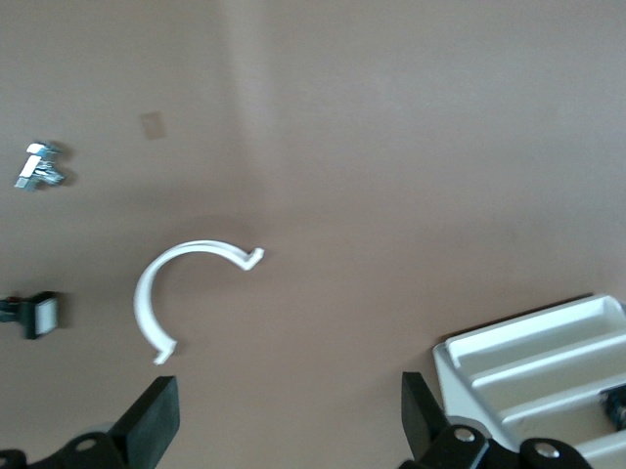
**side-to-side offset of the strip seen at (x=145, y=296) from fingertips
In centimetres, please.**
It comes to 20.5 cm left.

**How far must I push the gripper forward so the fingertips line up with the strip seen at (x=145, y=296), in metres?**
Roughly 0.307 m ahead of the tips.

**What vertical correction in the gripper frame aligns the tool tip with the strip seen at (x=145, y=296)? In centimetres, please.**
Shift 3.8 cm down.

